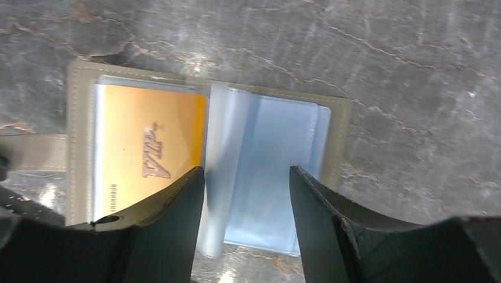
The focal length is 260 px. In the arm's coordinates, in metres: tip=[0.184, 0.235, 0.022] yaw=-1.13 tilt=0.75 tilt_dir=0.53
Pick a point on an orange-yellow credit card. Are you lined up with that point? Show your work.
Orange-yellow credit card: at (150, 121)
Going straight down, the gripper lands at: (248, 168)
Error right in the image ≈ -0.055 m
Error up in the image ≈ 0.029 m
Image right, in the arm's axes = (cos(yaw), sin(yaw)) = (cos(-1.13), sin(-1.13)) = (0.427, -0.904)
Image up, in the arm's axes = (-sin(yaw), cos(yaw)) = (0.904, 0.427)
Move = error right × image right + error up × image up = -0.055 × (0.427, -0.904) + 0.029 × (0.904, 0.427) = (0.003, 0.062) m
New position = tip + move = (0.184, 0.235) + (0.003, 0.062) = (0.187, 0.297) m
Length of the move = √(0.003² + 0.062²) = 0.062 m
Lined up (within 0.02 m)? 0.062 ≥ 0.02, so no
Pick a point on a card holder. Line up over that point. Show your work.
Card holder: at (263, 119)
Going straight down, the gripper lands at: (248, 168)
Error right in the image ≈ 0.010 m
Error up in the image ≈ 0.030 m
Image right, in the arm's axes = (cos(yaw), sin(yaw)) = (cos(-1.13), sin(-1.13)) = (0.427, -0.904)
Image up, in the arm's axes = (-sin(yaw), cos(yaw)) = (0.904, 0.427)
Move = error right × image right + error up × image up = 0.010 × (0.427, -0.904) + 0.030 × (0.904, 0.427) = (0.031, 0.004) m
New position = tip + move = (0.184, 0.235) + (0.031, 0.004) = (0.215, 0.239) m
Length of the move = √(0.031² + 0.004²) = 0.031 m
Already lined up (within 0.02 m)? 0.031 ≥ 0.02, so no
